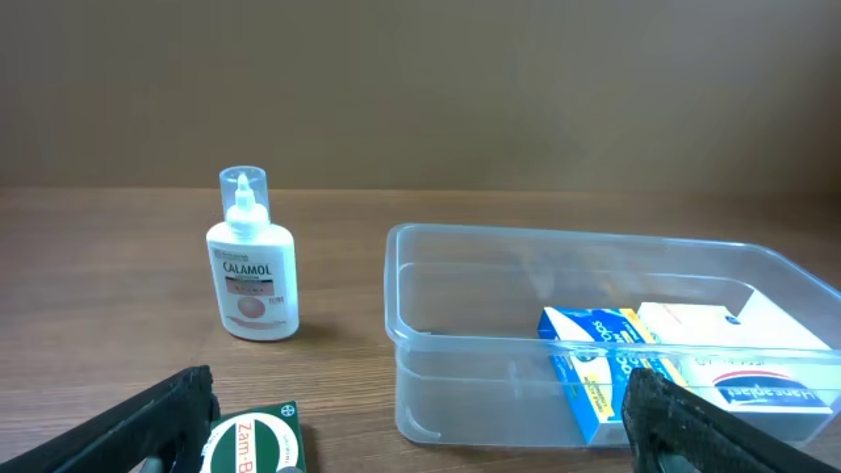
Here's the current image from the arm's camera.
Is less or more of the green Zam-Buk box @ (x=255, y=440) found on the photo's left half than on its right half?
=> more
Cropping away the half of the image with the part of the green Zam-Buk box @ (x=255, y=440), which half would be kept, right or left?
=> right
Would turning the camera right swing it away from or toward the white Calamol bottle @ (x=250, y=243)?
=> away from
